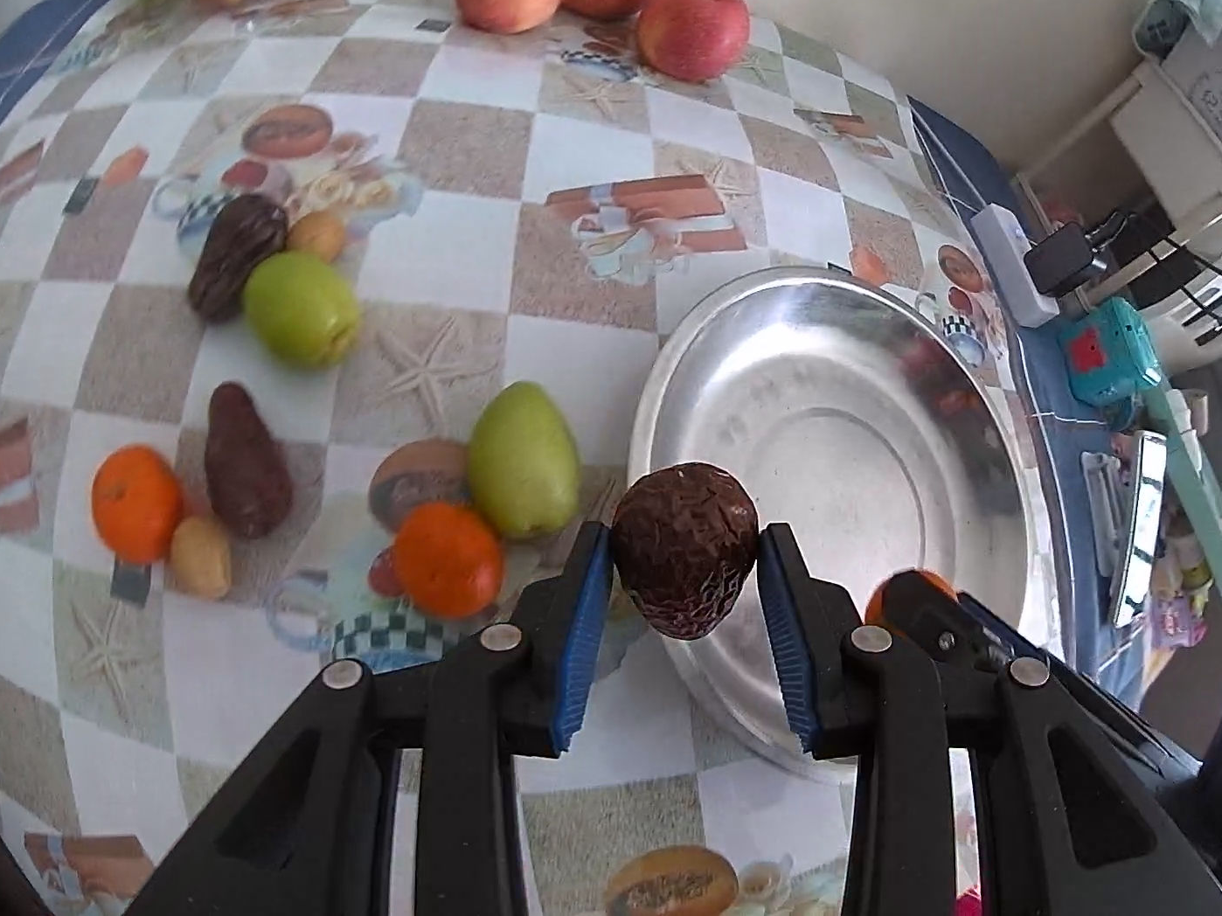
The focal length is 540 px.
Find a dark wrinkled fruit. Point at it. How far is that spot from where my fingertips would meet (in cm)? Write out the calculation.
Where the fingertips would meet: pixel (677, 534), depth ≈ 13.1 cm
Dark wrinkled fruit: pixel (686, 523), depth ≈ 10.7 cm
Ahead = object depth - fingertip depth = 10.7 - 13.1 = -2.4 cm
Right of the fingertips ≈ 0.2 cm
Down from the fingertips ≈ -0.9 cm
Straight-line distance = sqrt(ahead^2 + right^2 + down^2) = sqrt((-2.4)^2 + 0.2^2 + (-0.9)^2) = 2.6 cm
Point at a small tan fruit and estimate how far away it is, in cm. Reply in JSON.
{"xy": [317, 235], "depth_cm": 16.8}
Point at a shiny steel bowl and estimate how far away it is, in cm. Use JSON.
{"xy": [802, 381], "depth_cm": 26.2}
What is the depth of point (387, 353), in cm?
18.5
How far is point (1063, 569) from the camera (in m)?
0.299
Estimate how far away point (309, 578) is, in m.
0.143
